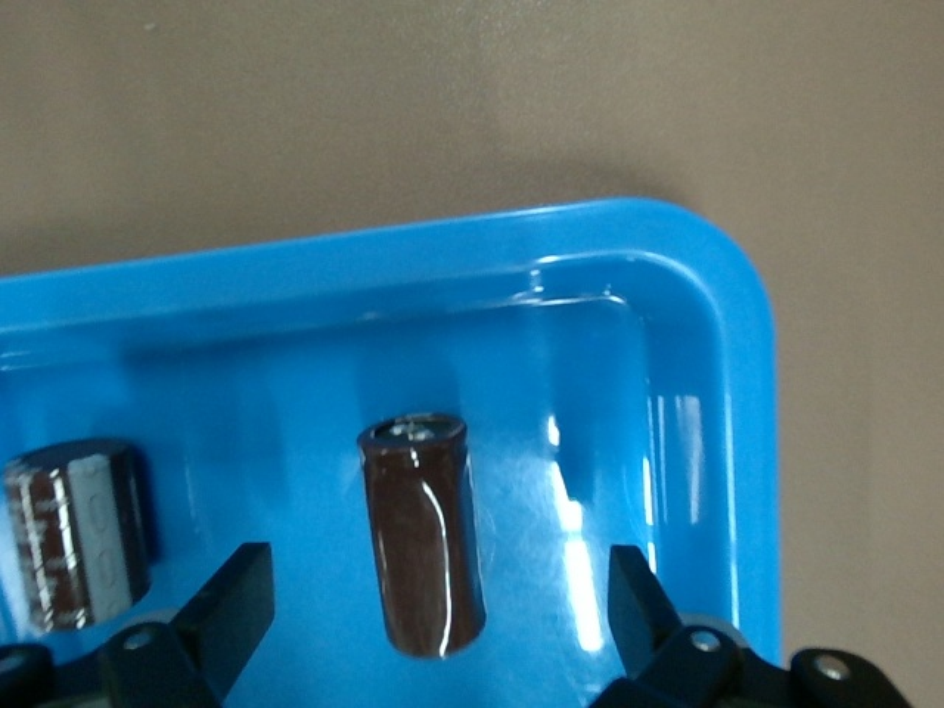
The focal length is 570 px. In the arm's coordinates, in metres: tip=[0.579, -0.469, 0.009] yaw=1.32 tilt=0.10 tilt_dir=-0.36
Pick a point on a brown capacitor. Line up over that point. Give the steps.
Brown capacitor: at (424, 534)
Going straight down, the gripper lands at: (440, 576)
Offset right in the picture ≈ -0.003 m
Offset up in the picture ≈ 0.020 m
Picture right, in the arm's axes = (cos(yaw), sin(yaw)) = (cos(1.32), sin(1.32)) = (0.248, 0.969)
Picture up, in the arm's axes = (-sin(yaw), cos(yaw)) = (-0.969, 0.248)
Move = offset right * picture right + offset up * picture up = -0.003 * (0.248, 0.969) + 0.020 * (-0.969, 0.248) = (-0.020, 0.002) m
Goal = tip + move = (0.579, -0.469) + (-0.020, 0.002) = (0.559, -0.467) m
Length of the move = sqrt((-0.020)^2 + 0.002^2) = 0.02010 m
Lined up before the move (within 0.02 m)? 0.02010 >= 0.02, so no
